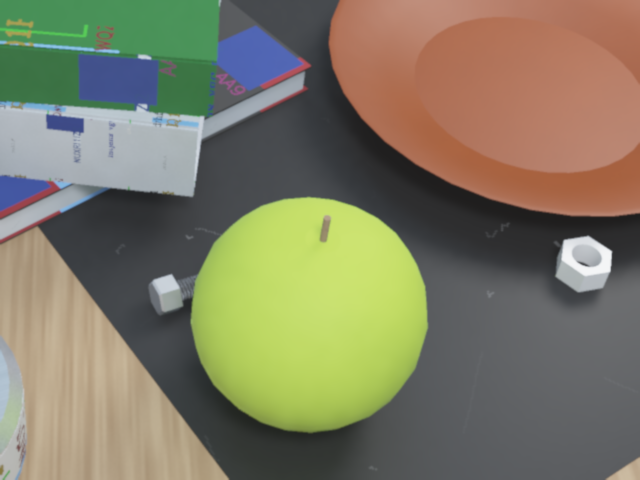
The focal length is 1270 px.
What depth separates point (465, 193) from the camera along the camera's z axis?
0.536 meters

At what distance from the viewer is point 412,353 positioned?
41.5 centimetres

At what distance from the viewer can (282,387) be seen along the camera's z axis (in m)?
0.399

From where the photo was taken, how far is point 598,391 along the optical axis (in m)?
0.472

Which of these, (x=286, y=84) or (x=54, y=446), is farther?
(x=286, y=84)

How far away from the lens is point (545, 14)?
0.622 metres

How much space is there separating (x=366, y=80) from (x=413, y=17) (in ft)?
0.206

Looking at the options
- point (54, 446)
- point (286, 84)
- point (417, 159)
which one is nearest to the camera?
point (54, 446)

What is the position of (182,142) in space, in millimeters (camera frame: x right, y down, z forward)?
(-51, -36, 474)

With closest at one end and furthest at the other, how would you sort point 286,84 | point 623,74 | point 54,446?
point 54,446, point 286,84, point 623,74

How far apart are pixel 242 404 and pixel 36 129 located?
0.447ft

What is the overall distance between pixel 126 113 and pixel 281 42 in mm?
119

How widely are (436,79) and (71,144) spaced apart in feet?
0.600

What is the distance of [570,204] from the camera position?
0.513 meters

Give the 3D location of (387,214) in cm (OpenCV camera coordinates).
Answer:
(2.8, -1.0, 52.2)

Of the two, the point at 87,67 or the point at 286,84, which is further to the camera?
the point at 286,84

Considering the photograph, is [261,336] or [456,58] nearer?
[261,336]

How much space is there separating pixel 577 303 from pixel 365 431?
4.33 inches

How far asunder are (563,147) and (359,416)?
196 millimetres

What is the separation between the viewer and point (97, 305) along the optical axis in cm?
47.0

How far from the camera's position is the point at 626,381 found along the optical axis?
0.477 metres

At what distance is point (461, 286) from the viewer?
49.9cm

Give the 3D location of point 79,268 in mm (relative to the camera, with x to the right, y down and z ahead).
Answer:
(-91, 11, 481)
